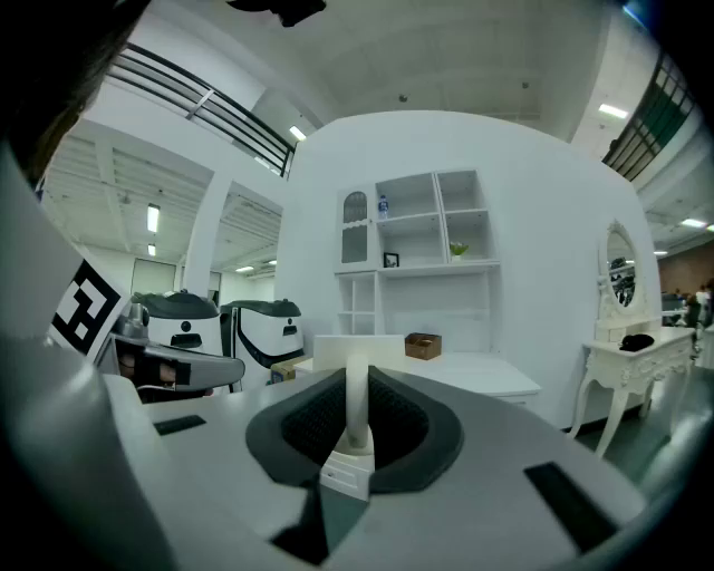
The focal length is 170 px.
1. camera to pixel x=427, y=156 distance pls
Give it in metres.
Approximately 1.21 m.
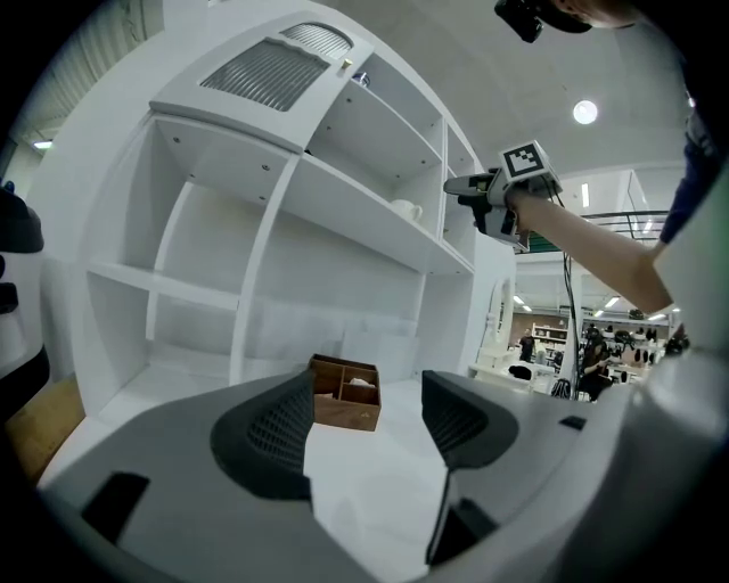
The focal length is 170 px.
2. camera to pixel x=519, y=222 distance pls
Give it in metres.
Approximately 0.20 m.
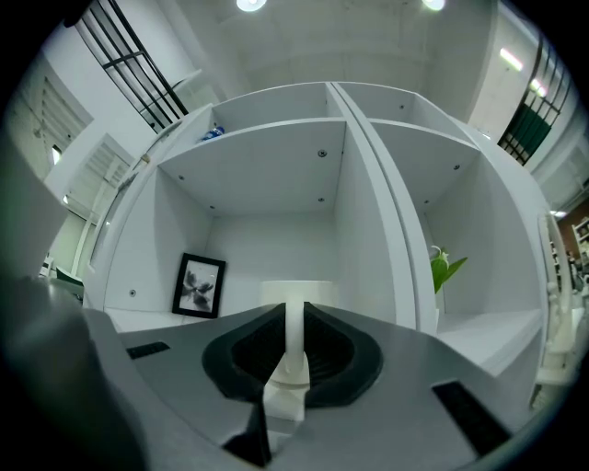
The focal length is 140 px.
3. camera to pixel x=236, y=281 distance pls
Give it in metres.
Approximately 0.33 m.
